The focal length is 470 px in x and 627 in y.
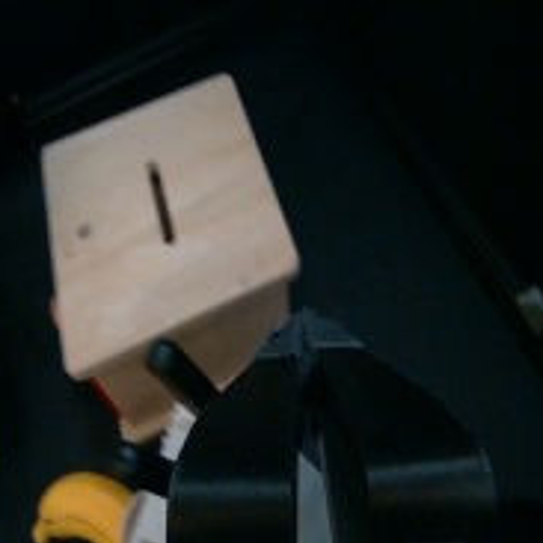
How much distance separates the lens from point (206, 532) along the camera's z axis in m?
0.070

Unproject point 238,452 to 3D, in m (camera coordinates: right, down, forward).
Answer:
(-0.005, 0.023, 0.078)

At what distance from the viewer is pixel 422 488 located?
0.231ft

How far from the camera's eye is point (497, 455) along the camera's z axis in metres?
0.342

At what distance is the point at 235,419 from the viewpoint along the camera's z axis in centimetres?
8.6

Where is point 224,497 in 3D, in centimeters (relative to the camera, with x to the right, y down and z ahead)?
(-0.7, 2.6, 7.1)

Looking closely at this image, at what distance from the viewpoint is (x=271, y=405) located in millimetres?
91

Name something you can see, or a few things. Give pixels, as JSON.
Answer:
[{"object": "small dark drawer handle", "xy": [173, 366]}]

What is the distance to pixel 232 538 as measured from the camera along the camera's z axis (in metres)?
0.070

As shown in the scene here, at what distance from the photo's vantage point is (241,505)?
71mm

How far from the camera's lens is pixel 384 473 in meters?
0.072
